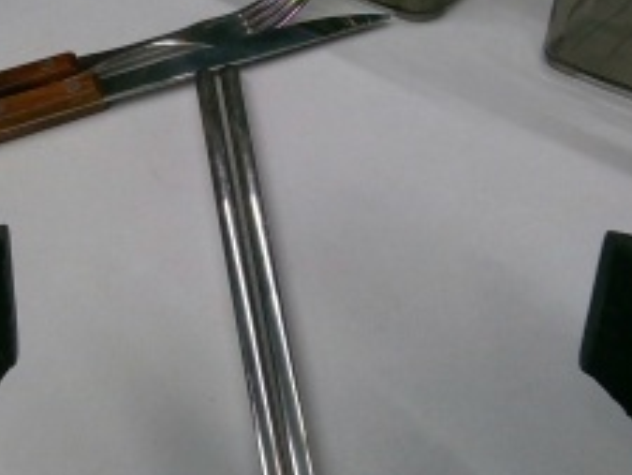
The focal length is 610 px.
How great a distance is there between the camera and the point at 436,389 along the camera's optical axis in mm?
139

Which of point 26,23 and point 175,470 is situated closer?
point 175,470

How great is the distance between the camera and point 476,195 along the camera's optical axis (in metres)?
0.174

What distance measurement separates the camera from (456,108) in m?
0.196

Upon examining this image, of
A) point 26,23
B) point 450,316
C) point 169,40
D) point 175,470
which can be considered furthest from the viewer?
point 26,23

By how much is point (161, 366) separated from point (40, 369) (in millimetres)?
31

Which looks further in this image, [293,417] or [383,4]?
[383,4]

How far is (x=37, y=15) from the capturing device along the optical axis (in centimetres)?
25.4

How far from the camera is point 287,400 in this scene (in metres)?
0.138

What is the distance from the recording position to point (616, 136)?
185 mm

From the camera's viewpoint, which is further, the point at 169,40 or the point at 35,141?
the point at 169,40

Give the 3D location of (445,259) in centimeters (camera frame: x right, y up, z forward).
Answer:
(3.2, -0.5, 16.0)

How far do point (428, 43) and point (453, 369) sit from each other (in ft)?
0.409

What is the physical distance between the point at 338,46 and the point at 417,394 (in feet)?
0.436

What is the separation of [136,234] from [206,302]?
33 mm

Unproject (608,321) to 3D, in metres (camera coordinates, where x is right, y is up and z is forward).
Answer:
(0.040, -0.011, 0.091)

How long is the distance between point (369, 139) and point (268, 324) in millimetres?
71

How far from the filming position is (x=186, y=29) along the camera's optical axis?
0.229 meters

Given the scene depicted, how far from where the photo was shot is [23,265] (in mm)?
166

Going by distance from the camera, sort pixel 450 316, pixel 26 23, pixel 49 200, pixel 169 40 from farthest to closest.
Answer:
pixel 26 23
pixel 169 40
pixel 49 200
pixel 450 316

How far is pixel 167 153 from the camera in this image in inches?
7.52

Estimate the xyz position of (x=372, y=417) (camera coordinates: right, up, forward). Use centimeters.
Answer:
(1.1, -3.8, 13.5)

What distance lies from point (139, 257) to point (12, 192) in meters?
0.056
